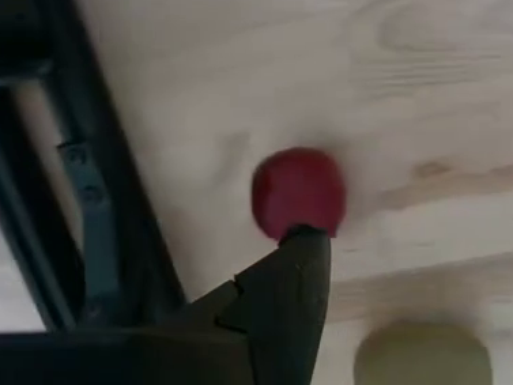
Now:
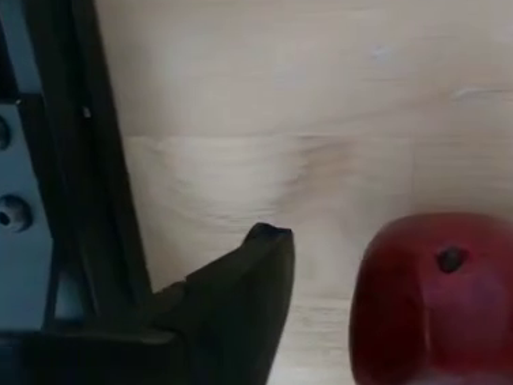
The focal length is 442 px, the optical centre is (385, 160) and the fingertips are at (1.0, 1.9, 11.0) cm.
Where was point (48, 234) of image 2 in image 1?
[110, 203]
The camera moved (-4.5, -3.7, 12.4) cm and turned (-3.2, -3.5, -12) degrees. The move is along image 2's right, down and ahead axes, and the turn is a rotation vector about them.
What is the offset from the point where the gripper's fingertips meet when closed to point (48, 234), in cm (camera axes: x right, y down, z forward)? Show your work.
Same point in image 1: (110, 203)
Lens distortion: small
With the camera's turn undone = (110, 203) rotated by (3.2, 3.5, 12) degrees = (146, 124)
Shift in y = 124 − 234 = -110 px
Pixels from centre = 124 − 160 = -36 px
Depth = (focal length × move down − pixels from centre × move ahead) / shift = (442 × (-3.7) − (-36) × 12.4) / (-110) = (-1635.4 − (-446.4)) / (-110) = -1189 / (-110) = 10.8 cm
Right of the camera ≈ -8.4 cm
Down from the camera ≈ 1.8 cm
Offset = (right, down, depth) − fingertips = (-8.4, 1.8, 10.8) − (1.0, 1.9, 11.0) = (-9.4, -0.1, -0.2) cm
Is that point where the fingertips would close? no
